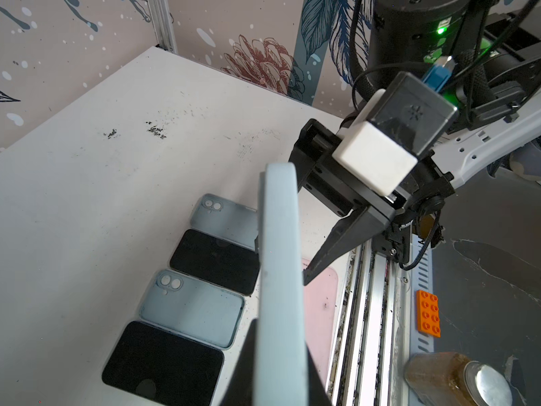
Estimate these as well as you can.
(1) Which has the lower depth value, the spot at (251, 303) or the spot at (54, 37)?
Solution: the spot at (251, 303)
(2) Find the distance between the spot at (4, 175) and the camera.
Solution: 0.434 metres
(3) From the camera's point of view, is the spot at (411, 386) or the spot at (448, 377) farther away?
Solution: the spot at (411, 386)
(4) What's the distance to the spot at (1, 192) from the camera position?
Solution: 0.417 metres
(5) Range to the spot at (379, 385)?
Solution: 0.346 metres
